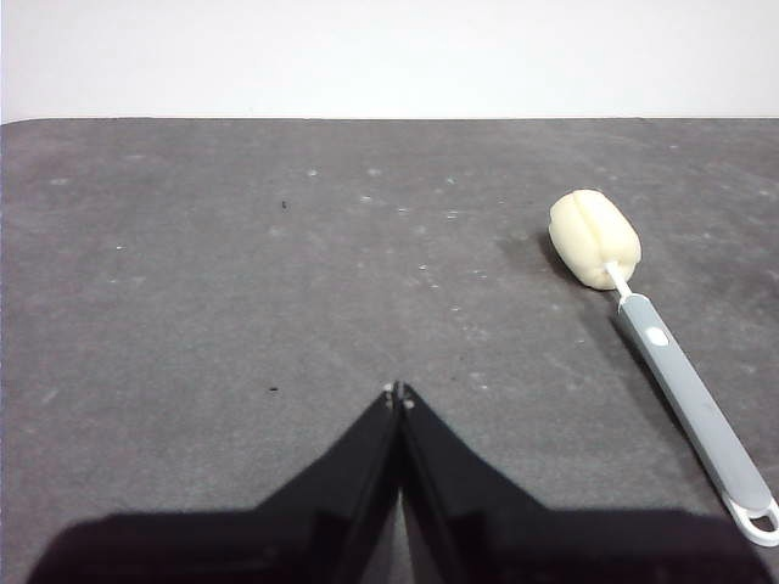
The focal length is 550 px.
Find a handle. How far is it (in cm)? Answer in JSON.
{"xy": [745, 493], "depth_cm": 24.6}
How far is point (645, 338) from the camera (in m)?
0.33
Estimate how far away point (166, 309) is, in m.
0.36
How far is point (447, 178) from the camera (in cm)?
57.6
